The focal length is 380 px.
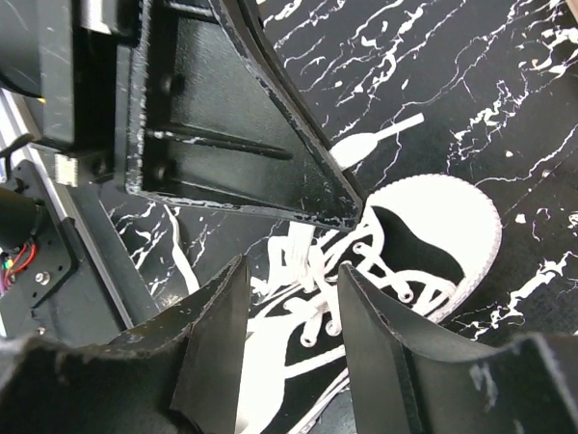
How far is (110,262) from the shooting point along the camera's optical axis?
385 mm

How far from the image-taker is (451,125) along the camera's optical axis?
287mm

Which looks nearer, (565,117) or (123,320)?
(565,117)

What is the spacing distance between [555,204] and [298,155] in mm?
206

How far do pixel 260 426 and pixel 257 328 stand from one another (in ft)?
0.163

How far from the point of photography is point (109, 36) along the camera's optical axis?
11.5 cm

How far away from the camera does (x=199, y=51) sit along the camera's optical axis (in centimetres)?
12.1

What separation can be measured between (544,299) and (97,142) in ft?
0.834

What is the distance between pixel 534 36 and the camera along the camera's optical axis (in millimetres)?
285

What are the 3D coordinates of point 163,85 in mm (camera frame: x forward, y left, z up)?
(122, 40, 42)

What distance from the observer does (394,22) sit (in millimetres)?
340

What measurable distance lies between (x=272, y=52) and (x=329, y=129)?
0.196 metres

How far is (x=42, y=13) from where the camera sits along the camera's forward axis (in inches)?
4.15

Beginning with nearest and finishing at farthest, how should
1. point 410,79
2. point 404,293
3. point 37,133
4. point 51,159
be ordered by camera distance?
point 51,159 < point 404,293 < point 410,79 < point 37,133

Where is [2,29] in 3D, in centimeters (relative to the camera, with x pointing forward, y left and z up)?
(12.0, 9.0, 5.9)

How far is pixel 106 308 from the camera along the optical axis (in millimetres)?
360

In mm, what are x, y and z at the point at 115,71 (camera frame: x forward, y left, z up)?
(121, 56, 46)

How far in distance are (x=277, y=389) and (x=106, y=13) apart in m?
0.175

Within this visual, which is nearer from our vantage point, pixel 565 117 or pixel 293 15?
pixel 565 117

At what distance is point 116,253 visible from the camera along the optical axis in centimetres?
38.5

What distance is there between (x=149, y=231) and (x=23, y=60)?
261mm

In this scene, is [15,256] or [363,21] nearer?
[363,21]

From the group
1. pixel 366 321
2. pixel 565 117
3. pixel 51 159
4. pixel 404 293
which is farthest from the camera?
pixel 565 117
